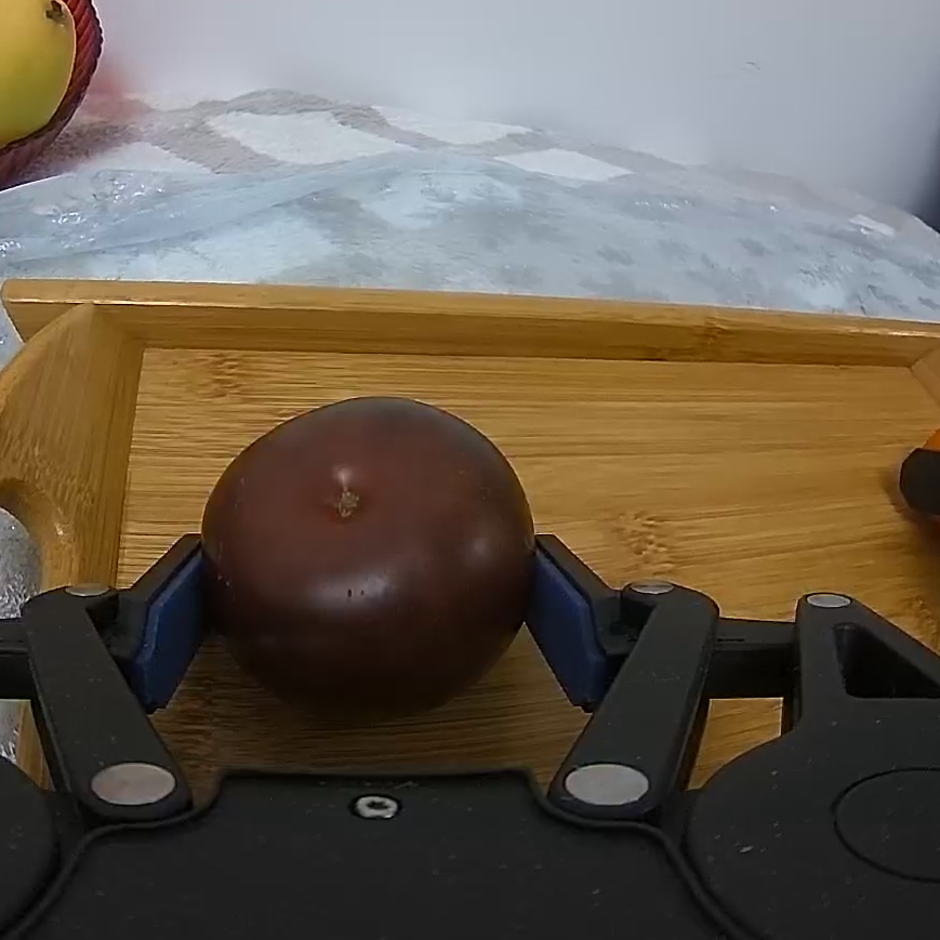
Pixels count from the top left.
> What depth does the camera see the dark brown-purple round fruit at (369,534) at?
Approximately 128 millimeters.
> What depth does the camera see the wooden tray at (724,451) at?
Approximately 234 millimeters.
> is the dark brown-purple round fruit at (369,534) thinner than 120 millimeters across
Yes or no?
yes
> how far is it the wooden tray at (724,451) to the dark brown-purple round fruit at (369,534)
I'd say 153 millimeters.
